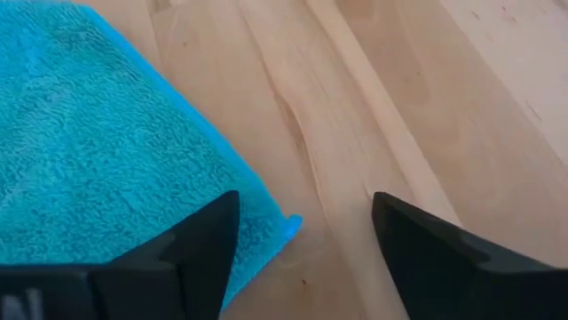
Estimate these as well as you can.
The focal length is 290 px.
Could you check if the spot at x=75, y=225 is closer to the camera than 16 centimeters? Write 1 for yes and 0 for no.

1

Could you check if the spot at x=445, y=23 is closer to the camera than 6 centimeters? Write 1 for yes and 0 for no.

0

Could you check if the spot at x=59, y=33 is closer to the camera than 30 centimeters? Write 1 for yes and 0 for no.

1

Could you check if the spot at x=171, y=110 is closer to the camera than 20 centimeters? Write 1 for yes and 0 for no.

1

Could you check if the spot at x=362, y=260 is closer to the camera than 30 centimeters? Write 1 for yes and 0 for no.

1

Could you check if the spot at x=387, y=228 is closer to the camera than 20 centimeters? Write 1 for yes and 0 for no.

1

